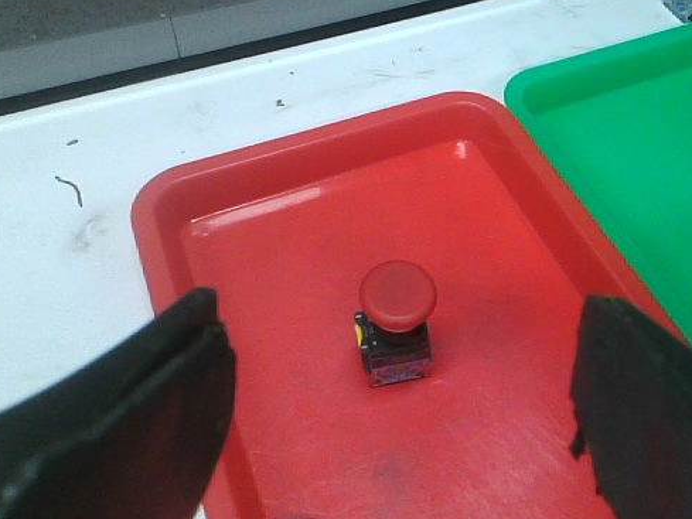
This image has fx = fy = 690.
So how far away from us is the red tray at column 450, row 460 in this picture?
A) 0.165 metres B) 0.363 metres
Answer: B
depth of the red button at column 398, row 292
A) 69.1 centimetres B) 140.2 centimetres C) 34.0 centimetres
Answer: C
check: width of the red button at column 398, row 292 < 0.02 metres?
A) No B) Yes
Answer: A
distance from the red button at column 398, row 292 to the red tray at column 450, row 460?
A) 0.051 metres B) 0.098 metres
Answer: B
